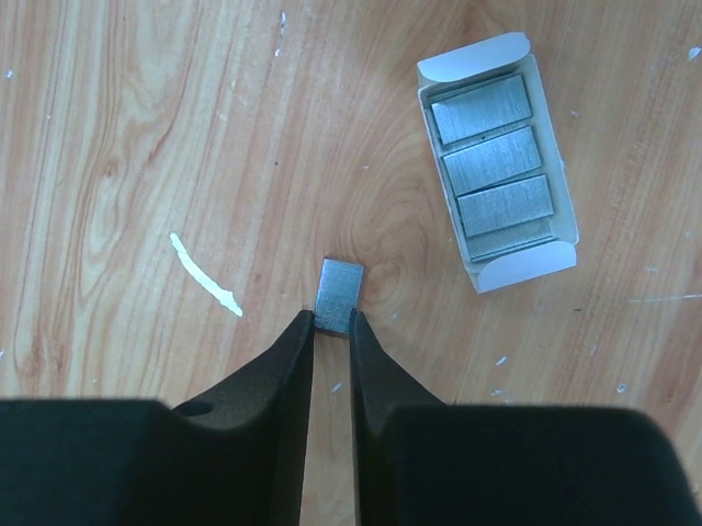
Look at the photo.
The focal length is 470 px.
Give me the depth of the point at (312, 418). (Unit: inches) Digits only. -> 6
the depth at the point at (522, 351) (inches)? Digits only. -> 6
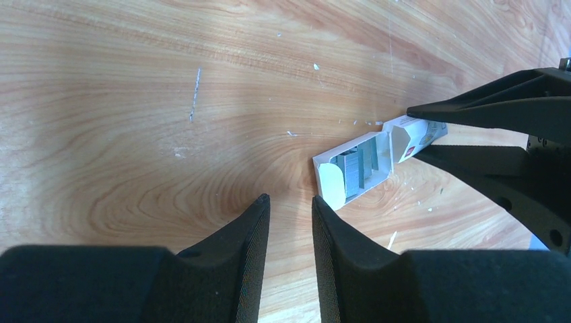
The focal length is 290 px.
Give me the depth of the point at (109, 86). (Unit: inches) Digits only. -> 4
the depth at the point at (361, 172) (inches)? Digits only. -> 7
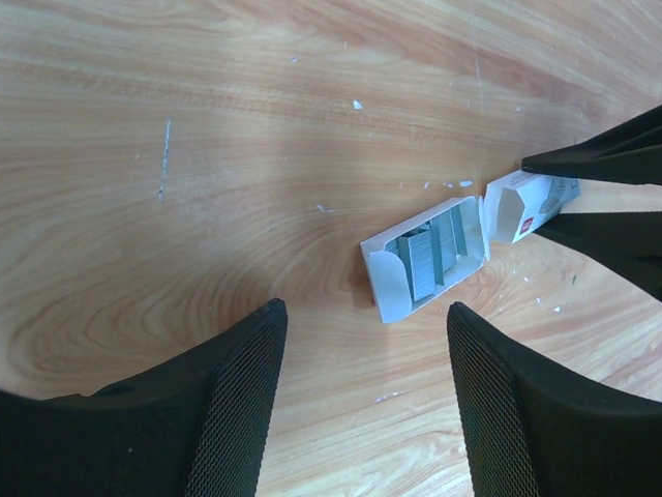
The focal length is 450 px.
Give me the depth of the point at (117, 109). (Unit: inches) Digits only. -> 5
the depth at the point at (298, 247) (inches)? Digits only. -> 6
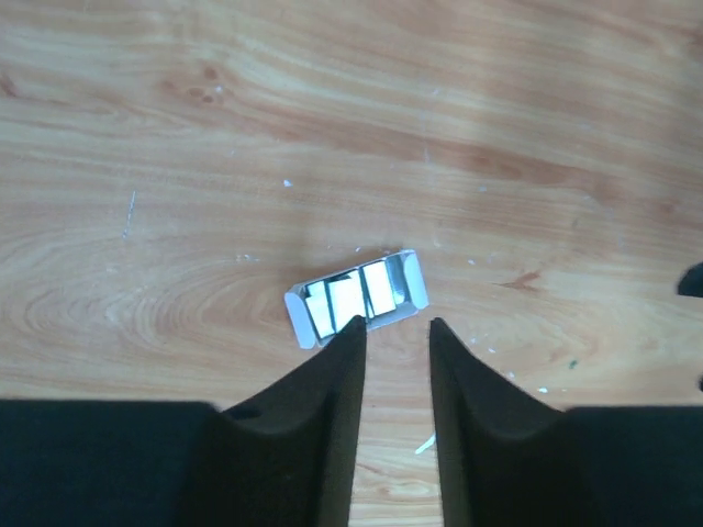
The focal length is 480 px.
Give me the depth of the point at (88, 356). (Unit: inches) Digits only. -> 9
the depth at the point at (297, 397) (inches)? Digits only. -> 3
